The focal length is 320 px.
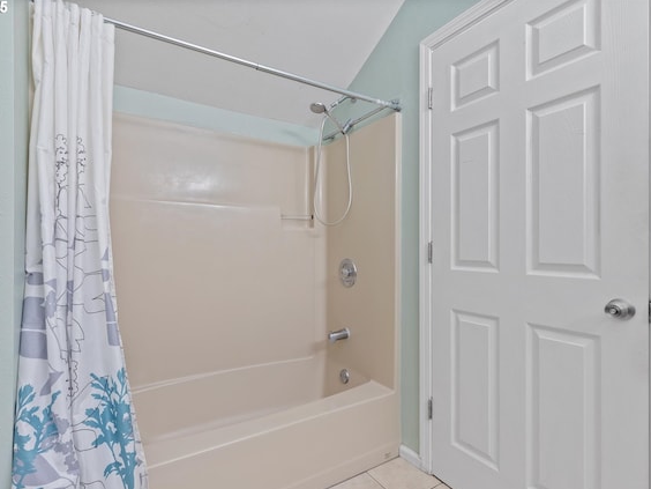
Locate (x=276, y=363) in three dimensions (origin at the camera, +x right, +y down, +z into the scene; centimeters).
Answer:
(-31, 76, 204)

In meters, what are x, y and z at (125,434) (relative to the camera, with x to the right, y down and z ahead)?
(-0.59, 0.56, 0.95)

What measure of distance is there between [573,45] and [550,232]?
0.58m

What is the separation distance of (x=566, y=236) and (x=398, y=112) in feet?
3.08

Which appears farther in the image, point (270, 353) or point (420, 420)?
point (270, 353)

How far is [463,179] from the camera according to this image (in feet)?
4.29

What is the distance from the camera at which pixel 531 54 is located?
1.09 m

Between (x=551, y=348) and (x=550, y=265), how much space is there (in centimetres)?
27

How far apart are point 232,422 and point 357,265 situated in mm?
1162

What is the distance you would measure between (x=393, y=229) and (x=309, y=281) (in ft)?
2.62

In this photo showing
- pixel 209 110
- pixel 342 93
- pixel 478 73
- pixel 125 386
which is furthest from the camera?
pixel 209 110

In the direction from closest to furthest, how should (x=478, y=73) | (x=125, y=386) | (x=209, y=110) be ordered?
1. (x=125, y=386)
2. (x=478, y=73)
3. (x=209, y=110)

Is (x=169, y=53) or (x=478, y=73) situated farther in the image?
(x=169, y=53)

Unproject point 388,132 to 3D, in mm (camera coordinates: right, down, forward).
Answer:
(318, -566, 1620)

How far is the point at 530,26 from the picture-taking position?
109 cm

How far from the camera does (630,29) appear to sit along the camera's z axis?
880mm

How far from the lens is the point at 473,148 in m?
1.27

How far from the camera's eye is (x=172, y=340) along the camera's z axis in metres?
1.76

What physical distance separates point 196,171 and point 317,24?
1.03 meters

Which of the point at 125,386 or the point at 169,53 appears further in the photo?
the point at 169,53

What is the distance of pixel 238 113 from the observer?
2031 millimetres

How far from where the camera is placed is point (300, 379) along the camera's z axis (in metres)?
2.08

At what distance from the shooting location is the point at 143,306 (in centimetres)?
169
